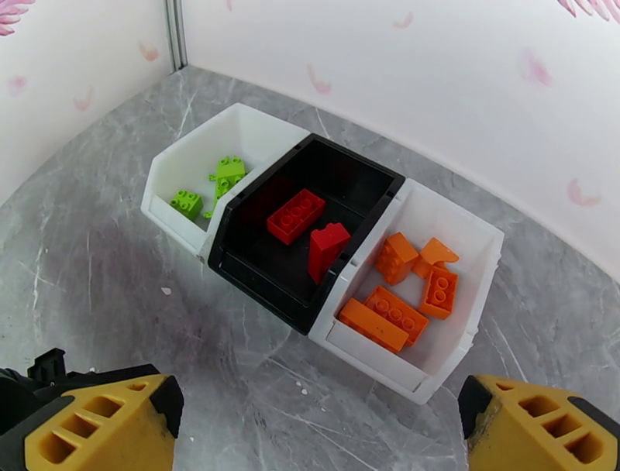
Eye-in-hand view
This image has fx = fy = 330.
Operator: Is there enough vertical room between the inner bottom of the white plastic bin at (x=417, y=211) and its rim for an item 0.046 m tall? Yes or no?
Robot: yes
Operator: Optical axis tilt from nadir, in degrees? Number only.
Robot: 36
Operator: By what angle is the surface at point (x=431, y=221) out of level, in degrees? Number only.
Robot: 86
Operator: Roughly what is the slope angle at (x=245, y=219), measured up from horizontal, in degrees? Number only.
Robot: 89
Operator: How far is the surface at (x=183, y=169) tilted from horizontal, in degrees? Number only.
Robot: 89
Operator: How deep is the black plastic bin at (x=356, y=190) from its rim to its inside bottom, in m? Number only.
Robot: 0.076
